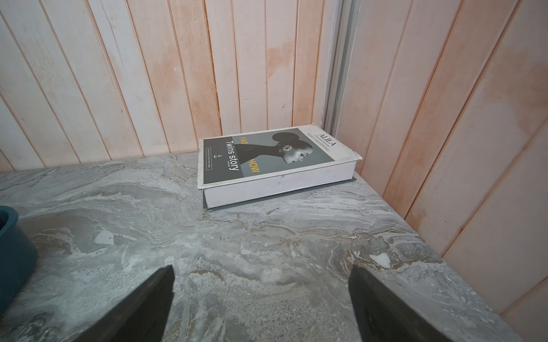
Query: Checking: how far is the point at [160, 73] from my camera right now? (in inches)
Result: 15.7 in
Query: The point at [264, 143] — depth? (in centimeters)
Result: 38.6 cm
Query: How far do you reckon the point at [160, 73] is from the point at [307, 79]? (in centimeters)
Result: 32.6 cm
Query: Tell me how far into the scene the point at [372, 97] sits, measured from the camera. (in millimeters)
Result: 373 mm
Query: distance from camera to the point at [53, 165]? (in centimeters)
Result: 45.2 cm
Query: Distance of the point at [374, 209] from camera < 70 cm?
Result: yes
